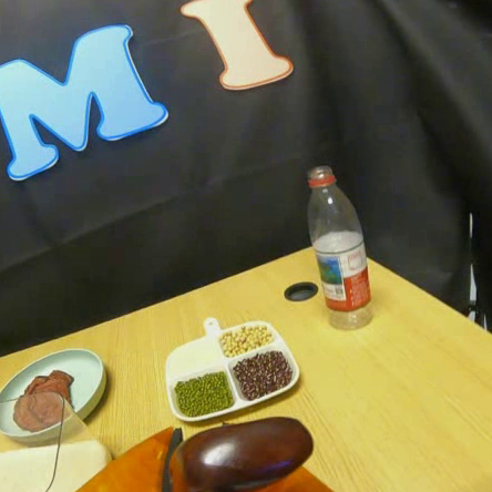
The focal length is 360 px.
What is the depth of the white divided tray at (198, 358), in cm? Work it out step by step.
True span ≈ 15.9 cm
Opposite edges: (166, 383), (285, 344)
Span in pixels = sqrt((285 - 166)^2 + (383 - 344)^2) = 125 px
Distance = focal length * true span / span in pixels = 360 * 15.9 / 125 = 45.8 cm
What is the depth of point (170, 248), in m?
0.73
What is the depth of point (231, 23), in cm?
55.6
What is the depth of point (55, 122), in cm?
60.5
